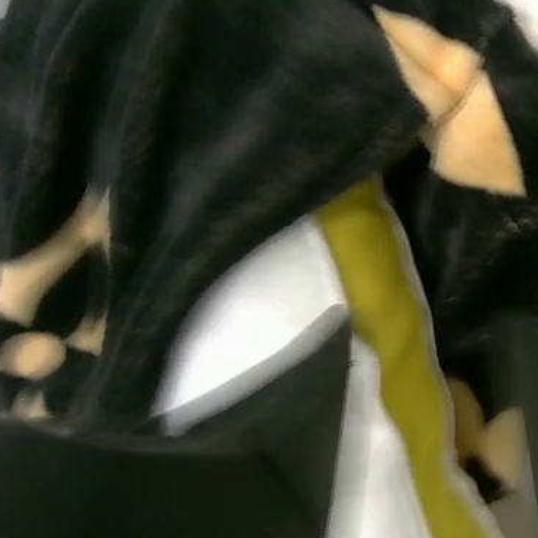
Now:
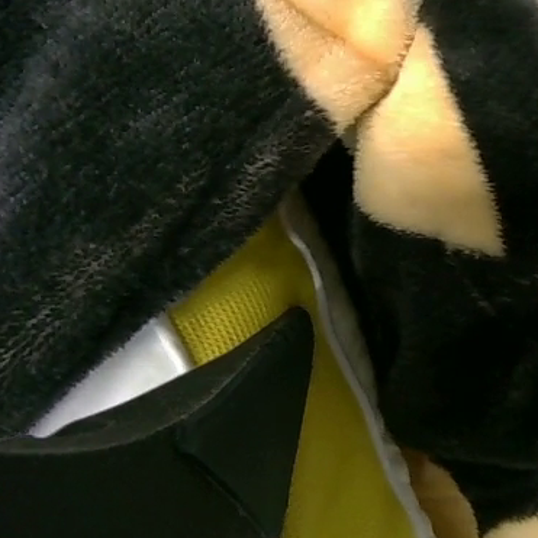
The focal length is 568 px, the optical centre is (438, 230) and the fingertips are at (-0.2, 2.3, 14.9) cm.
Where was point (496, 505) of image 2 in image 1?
[497, 400]
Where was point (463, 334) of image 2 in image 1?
[500, 244]
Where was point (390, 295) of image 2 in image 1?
[447, 235]
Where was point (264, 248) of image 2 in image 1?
[368, 202]
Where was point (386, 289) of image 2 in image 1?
[444, 231]
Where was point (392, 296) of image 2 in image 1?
[448, 236]
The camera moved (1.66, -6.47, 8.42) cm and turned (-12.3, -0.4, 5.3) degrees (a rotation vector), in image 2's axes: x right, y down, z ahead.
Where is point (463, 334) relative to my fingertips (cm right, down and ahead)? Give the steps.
In image 1: (500, 244)
Lens distortion: small
Corrected for the turn = (500, 244) rotated by (12.3, 0.4, -5.3) degrees = (501, 115)
Disparity in y = 115 − 334 = -219 px
Pixels from centre = 115 − 230 = -115 px
Depth = (focal length × move down − pixels from centre × move ahead) / disparity = (568 × (-6.47) − (-115) × 8.42) / (-219) = (-3674.96 − (-968.3)) / (-219) = -2706.66 / (-219) = 12.4 cm
Right of the camera = (x − centre x) × depth / focal length = (463 − 438) × 12.4 / 568 = 0.5 cm
Down from the camera = (y − centre y) × depth / focal length = (334 − 230) × 12.4 / 568 = 2.3 cm
Offset = (right, down, depth) − fingertips = (0.5, 2.3, 12.4) − (-0.2, 2.3, 14.9) = (0.7, 0.0, -2.5) cm
Is that point where the fingertips would close? no
